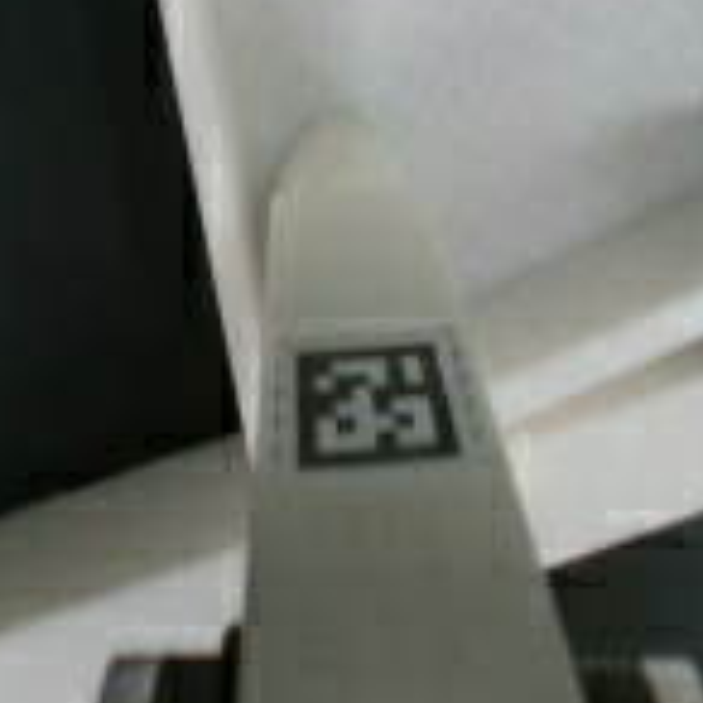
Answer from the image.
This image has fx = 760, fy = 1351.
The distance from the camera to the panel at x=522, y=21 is 17.5 cm.
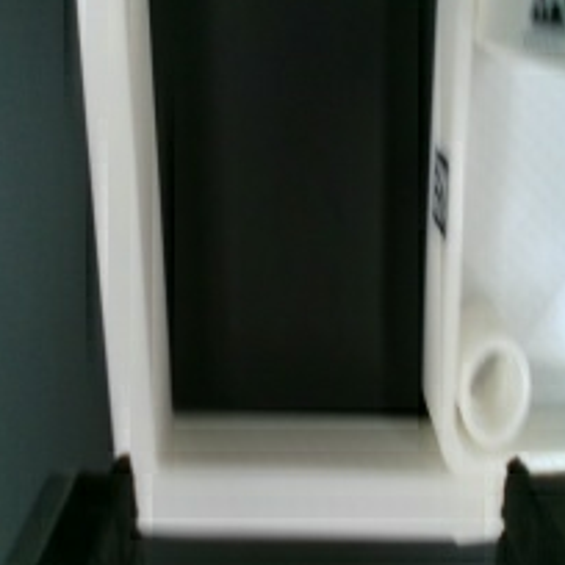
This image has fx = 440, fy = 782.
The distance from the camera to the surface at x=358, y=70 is 21.3 cm.
